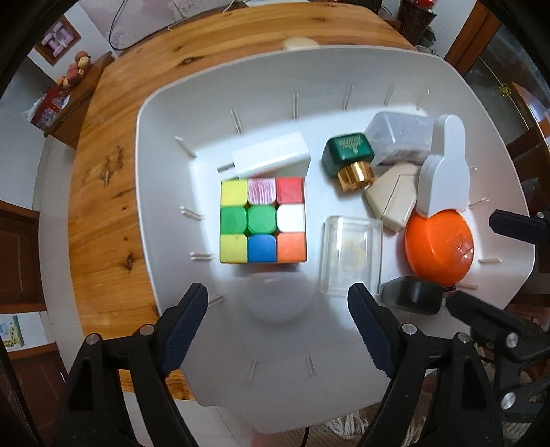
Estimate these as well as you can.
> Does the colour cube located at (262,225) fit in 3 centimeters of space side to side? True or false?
False.
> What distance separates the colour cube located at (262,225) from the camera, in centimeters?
12.7
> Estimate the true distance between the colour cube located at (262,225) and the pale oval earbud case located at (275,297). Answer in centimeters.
7.5
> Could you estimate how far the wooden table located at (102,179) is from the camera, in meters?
0.203
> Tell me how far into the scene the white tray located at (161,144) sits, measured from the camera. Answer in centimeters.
13.9
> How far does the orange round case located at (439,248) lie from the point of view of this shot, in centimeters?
12.8
